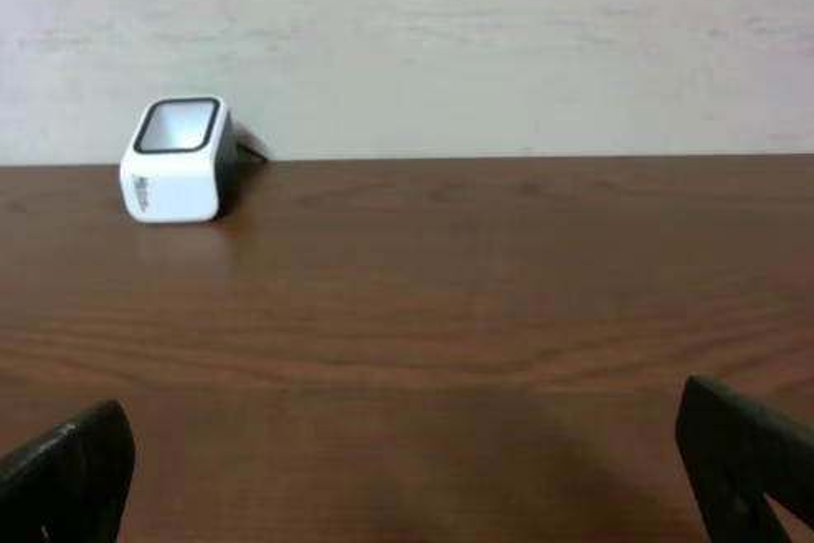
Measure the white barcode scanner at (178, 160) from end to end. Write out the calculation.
Real size: about 10.4 cm
Edge pixels: (123, 160), (236, 160)
Apparent size = 236 - 123 = 113 px
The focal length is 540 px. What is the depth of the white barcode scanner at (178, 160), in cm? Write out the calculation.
Depth = focal length * real size / apparent size = 540 * 10.4 / 113 = 49.7 cm
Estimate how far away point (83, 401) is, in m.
0.316
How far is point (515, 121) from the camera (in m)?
0.582
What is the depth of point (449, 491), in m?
0.258
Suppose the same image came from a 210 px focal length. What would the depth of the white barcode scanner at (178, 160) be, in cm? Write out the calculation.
Depth = focal length * real size / apparent size = 210 * 10.4 / 113 = 19.3 cm
